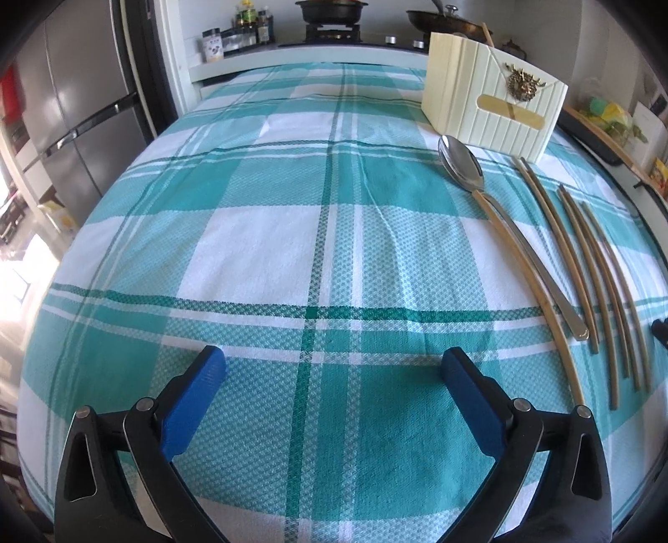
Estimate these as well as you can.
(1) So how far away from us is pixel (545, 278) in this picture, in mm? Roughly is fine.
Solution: 130 millimeters.
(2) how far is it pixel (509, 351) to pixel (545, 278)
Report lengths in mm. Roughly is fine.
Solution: About 67 millimeters, straight-line.
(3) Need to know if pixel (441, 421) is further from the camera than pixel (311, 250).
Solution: No.
